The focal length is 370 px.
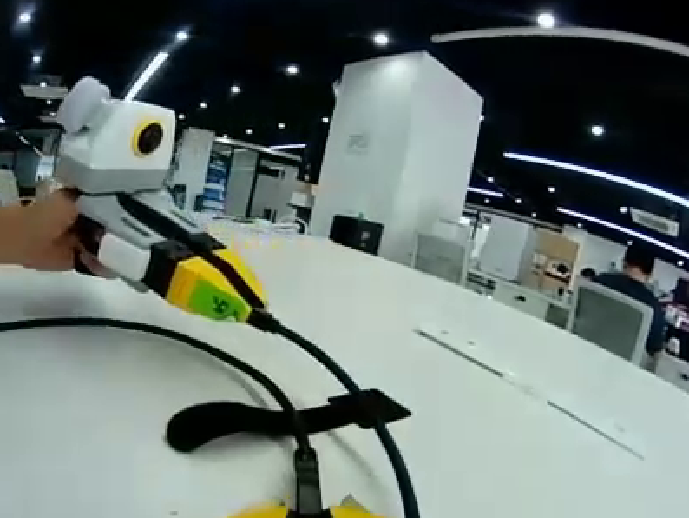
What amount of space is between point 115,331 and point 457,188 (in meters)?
3.428

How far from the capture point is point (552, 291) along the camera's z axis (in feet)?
8.315

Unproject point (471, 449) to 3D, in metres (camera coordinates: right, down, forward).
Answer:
(0.076, 0.105, 0.181)

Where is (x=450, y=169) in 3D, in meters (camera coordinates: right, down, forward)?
(0.969, -0.842, 3.209)

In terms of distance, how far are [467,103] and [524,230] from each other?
1674 mm

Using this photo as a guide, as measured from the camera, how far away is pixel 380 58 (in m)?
3.058

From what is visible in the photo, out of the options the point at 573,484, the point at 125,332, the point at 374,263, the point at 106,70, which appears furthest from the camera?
the point at 106,70

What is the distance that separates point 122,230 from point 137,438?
0.121 metres

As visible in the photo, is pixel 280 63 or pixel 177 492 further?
pixel 280 63

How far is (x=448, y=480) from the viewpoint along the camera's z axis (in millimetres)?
148

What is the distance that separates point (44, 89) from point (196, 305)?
6118mm

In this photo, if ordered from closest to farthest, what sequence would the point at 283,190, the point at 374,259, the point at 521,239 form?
the point at 374,259, the point at 521,239, the point at 283,190

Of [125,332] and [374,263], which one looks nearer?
[125,332]

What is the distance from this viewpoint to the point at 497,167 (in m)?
5.399

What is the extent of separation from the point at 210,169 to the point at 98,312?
20.906ft

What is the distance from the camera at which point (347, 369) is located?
0.834 ft

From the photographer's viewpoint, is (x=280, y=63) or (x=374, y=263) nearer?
(x=374, y=263)

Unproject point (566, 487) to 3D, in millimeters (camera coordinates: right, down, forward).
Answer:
(135, 122, 153)

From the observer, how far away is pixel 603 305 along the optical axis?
132.6 cm

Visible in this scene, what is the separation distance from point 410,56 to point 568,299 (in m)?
2.284

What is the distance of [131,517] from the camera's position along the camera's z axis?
0.267 feet

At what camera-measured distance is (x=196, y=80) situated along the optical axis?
440.7 cm

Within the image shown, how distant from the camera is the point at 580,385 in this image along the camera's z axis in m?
0.361
